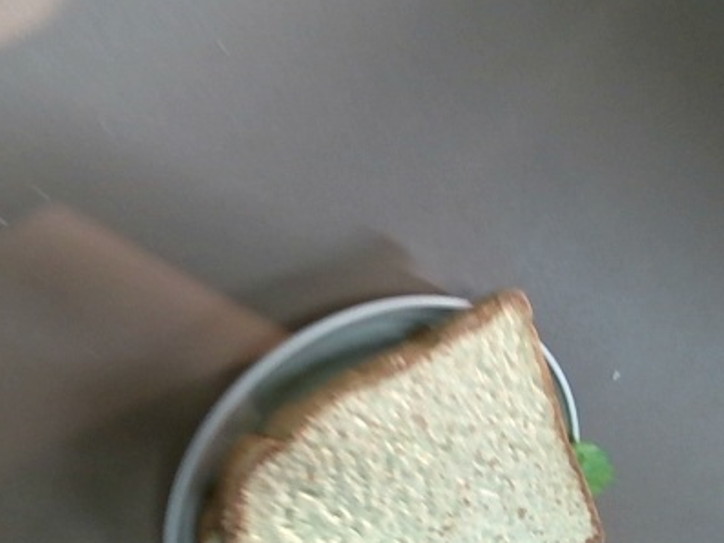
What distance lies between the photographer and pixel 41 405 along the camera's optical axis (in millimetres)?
258

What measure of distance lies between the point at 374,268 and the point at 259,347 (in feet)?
0.194

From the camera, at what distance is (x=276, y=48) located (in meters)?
0.263

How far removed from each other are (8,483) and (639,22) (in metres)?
0.329

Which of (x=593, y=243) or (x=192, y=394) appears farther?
(x=593, y=243)

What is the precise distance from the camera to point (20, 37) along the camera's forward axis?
22.7 cm

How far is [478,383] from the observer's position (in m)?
0.276

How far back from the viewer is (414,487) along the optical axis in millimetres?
273

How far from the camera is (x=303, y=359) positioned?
27.9 centimetres

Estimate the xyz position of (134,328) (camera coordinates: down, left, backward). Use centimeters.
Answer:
(2.2, 8.8, -26.6)

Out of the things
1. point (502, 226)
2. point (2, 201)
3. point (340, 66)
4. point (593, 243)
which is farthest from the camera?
point (593, 243)

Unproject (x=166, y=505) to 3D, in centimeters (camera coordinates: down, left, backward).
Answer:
(10.1, 8.4, -29.1)

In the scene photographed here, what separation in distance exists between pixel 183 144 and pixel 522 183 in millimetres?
152

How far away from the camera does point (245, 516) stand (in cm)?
24.7

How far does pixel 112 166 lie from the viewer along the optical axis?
24.8 cm

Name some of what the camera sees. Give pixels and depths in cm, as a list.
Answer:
- sandwich (405, 507): 27.4 cm
- beige plate (194, 489): 27.4 cm

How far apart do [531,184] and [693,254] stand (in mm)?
115

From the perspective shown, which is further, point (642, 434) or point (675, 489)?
point (675, 489)
